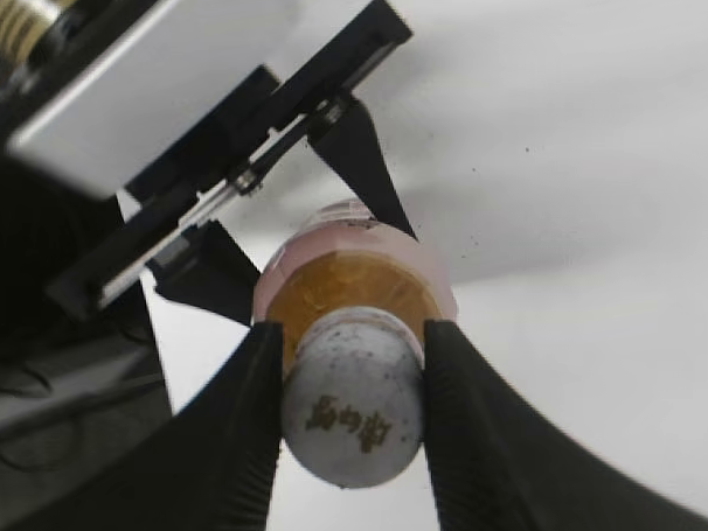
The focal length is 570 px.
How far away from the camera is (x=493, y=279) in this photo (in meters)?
0.33

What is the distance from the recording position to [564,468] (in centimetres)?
7.0

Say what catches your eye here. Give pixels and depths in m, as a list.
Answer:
- bottle [359, 286]: 0.137 m

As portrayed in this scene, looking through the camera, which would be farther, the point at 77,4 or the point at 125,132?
the point at 77,4

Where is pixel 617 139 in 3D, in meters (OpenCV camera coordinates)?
(0.145, -0.070, 0.314)

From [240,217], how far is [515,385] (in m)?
0.18

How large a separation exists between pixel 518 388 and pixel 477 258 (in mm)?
79

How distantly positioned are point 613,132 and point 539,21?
7.3 cm

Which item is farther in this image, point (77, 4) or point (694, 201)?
point (694, 201)

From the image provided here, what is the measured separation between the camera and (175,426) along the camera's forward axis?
8.2 cm

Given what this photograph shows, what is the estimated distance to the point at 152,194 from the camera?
182 mm

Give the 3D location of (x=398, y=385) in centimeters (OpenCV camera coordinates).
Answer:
(0.8, 2.1, 9.9)

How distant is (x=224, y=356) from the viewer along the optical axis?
0.34 meters

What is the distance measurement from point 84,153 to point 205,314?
225 millimetres

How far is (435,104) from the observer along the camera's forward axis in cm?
31.6

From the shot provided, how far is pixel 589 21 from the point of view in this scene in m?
0.31

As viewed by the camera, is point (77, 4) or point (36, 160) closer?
point (36, 160)

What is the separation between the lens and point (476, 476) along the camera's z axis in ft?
0.25
